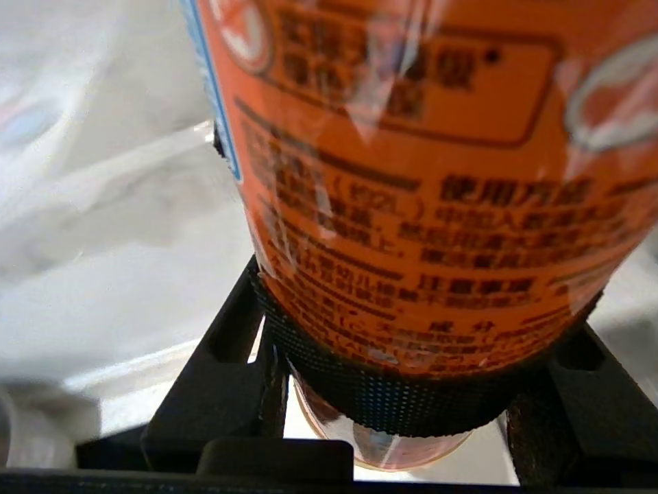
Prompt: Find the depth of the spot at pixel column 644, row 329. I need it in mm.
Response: about 464 mm

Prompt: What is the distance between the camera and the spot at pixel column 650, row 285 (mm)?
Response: about 467 mm

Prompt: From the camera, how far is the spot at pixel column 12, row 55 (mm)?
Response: about 322 mm

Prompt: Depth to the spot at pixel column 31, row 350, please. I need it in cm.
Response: about 51.7 cm

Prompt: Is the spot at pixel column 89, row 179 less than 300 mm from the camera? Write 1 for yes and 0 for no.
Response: 0

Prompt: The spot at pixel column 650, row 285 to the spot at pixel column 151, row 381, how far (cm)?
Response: about 60.7 cm

